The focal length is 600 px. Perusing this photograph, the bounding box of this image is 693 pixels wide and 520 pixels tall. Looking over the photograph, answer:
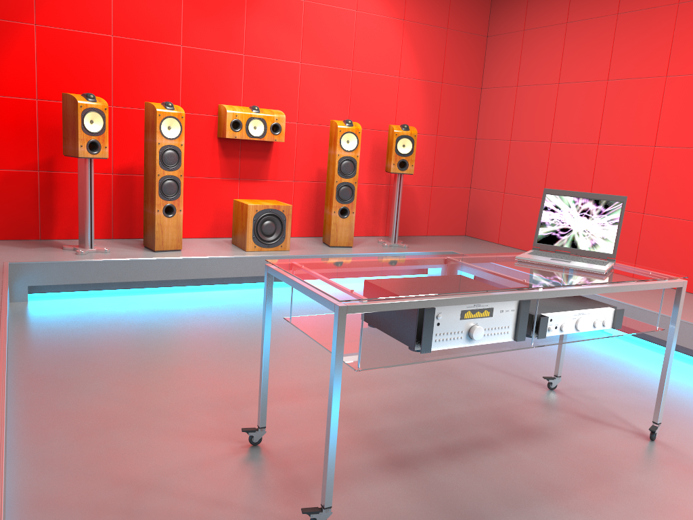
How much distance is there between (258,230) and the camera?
4.56m

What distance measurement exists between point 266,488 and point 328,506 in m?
0.29

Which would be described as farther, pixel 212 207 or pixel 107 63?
pixel 212 207

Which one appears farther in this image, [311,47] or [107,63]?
[311,47]

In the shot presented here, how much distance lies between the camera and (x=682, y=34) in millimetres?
4231

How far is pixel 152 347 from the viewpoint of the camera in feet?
10.2

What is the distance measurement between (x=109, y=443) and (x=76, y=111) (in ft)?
8.27

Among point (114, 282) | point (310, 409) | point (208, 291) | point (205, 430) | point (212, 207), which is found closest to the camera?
point (205, 430)

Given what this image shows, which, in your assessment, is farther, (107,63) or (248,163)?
(248,163)

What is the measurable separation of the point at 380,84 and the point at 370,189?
953mm

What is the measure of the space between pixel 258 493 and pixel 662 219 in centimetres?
375

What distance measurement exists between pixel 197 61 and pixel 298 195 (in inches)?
54.2

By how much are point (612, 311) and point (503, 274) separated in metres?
0.47

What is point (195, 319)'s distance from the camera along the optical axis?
361cm

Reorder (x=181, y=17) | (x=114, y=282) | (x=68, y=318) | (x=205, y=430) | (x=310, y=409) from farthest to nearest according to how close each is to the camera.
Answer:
(x=181, y=17), (x=114, y=282), (x=68, y=318), (x=310, y=409), (x=205, y=430)

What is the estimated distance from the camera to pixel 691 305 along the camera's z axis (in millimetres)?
3863

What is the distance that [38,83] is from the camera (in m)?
4.20

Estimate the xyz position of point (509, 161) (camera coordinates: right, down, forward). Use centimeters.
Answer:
(156, -94, 574)

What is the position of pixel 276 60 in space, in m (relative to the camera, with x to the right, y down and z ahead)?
(-0.58, -1.66, 4.99)

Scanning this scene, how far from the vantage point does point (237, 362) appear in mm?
2980

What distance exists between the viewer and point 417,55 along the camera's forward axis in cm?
562

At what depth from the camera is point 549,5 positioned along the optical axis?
207 inches

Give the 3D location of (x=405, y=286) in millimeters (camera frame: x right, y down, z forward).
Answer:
(178, 81, 1822)
